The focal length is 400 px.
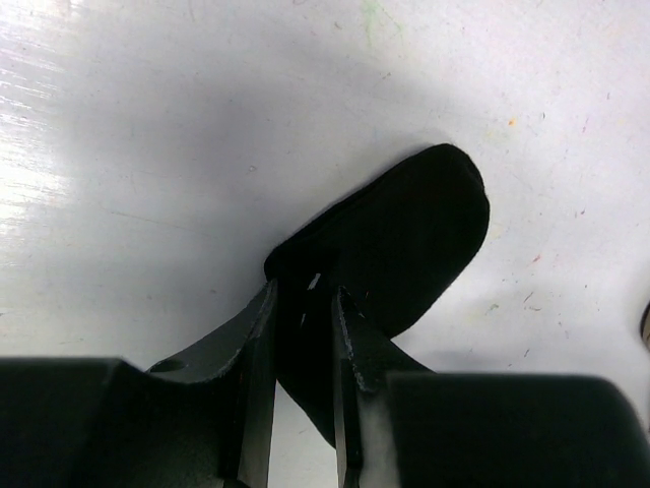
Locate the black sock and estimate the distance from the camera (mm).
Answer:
(406,225), 171 mm

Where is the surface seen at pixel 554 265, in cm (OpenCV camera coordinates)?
(14.6, 1.2, 24.9)

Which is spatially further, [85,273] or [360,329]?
[85,273]

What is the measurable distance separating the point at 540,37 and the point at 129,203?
183 millimetres

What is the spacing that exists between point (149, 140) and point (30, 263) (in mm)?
52

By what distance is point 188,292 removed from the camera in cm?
14.6

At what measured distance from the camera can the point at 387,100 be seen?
0.499 ft

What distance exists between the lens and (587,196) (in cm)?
23.7

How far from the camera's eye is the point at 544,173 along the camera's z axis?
0.211 meters

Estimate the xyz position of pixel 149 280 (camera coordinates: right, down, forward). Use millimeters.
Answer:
(-61, 12, 138)

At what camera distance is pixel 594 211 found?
24.6cm

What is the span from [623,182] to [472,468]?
28.8cm

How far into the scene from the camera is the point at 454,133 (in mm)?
173

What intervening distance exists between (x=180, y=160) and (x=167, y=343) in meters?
0.070

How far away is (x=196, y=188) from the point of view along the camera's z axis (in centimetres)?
13.3

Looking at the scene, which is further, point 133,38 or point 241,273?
point 241,273

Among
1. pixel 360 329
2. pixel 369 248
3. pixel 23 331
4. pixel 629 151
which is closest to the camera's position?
pixel 360 329

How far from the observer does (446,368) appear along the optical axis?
9.41 inches
